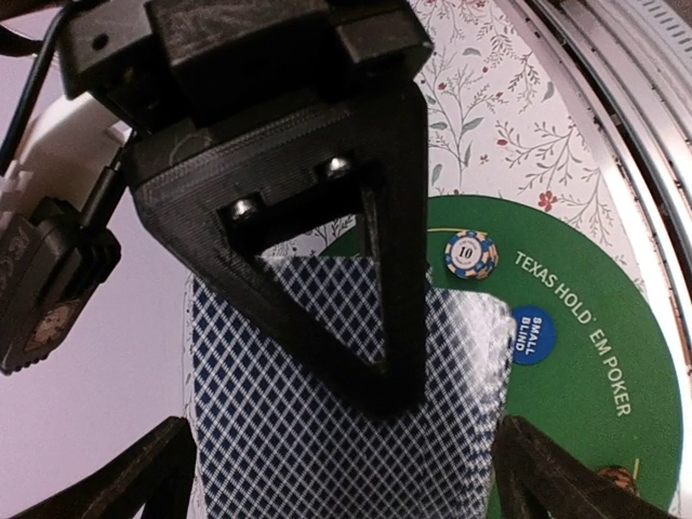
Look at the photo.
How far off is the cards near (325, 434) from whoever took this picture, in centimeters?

8.9

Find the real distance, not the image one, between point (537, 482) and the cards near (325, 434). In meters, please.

0.055

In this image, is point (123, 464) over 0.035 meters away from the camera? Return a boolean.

True

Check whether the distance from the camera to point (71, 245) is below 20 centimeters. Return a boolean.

True

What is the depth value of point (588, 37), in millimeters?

280

